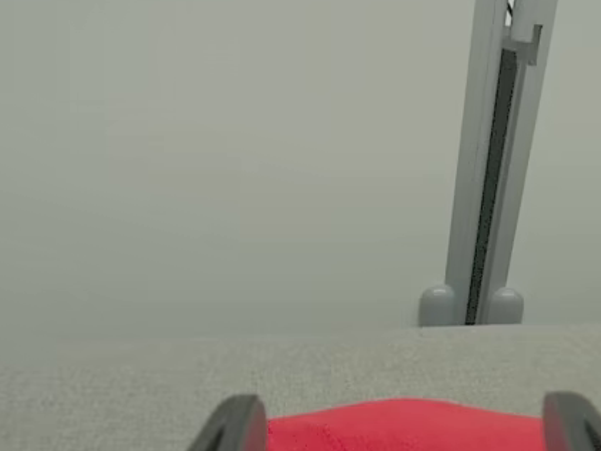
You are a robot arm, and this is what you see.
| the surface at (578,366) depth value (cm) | 37 |
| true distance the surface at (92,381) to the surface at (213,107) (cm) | 36 |
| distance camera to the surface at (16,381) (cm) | 38 |
